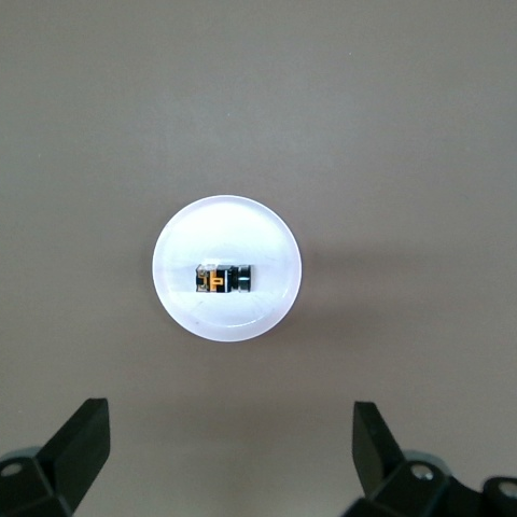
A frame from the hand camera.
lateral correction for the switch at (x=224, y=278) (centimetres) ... left 3.1
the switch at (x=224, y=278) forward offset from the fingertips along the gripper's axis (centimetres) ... 33.6
